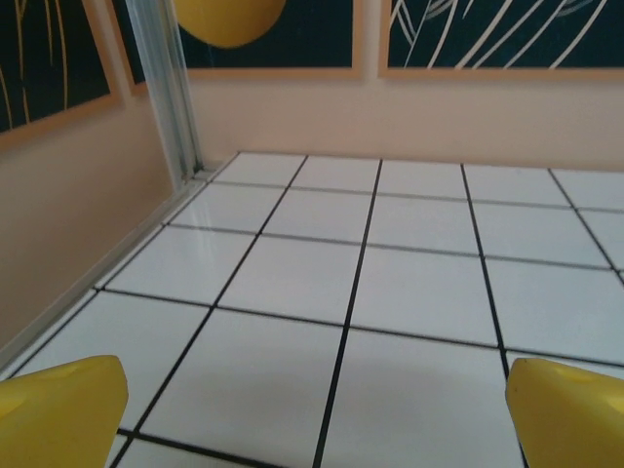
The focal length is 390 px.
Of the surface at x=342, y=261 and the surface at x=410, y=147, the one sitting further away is the surface at x=410, y=147.
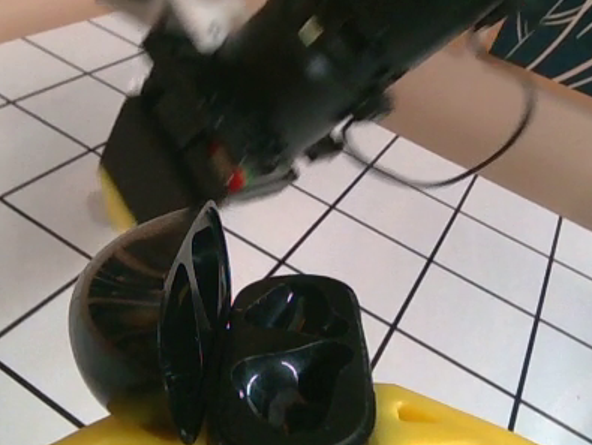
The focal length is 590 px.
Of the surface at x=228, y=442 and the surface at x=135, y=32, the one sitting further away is the surface at x=135, y=32.
